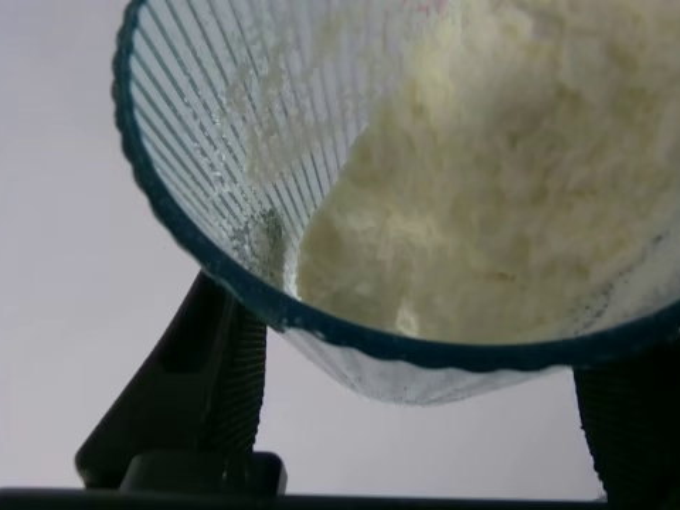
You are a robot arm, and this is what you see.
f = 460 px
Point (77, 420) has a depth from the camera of 16.6 in.
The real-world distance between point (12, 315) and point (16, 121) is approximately 6.0 in.
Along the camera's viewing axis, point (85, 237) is 14.4 in out.
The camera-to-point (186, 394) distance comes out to 3.1 in.
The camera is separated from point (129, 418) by 3.0 in.
